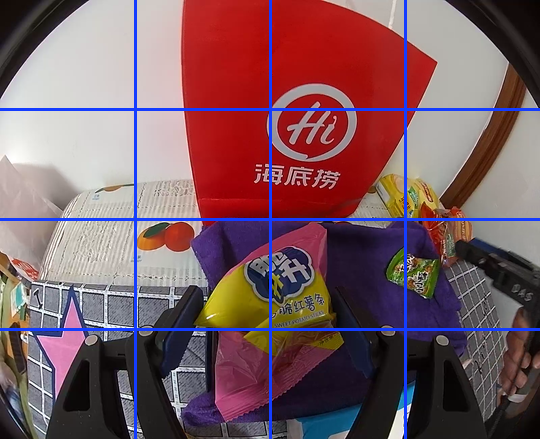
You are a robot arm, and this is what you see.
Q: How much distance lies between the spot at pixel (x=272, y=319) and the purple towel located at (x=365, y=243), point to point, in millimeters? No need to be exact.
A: 221 mm
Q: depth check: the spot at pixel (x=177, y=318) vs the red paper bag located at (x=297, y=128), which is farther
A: the red paper bag located at (x=297, y=128)
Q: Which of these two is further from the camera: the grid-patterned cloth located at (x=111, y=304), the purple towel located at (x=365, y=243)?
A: the purple towel
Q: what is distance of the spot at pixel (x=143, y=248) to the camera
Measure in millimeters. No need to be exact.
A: 238 mm
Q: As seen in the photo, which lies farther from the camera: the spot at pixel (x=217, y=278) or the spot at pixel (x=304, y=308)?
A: the spot at pixel (x=217, y=278)
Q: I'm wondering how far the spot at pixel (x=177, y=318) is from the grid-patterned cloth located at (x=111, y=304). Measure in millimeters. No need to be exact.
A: 176 mm
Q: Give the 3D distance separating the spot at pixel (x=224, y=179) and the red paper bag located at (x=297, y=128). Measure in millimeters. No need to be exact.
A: 94 mm
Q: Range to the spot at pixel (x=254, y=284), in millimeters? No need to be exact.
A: 101 mm
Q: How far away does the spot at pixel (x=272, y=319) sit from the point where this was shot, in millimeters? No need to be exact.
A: 90 mm
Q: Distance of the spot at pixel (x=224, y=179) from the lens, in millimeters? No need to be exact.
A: 214 mm
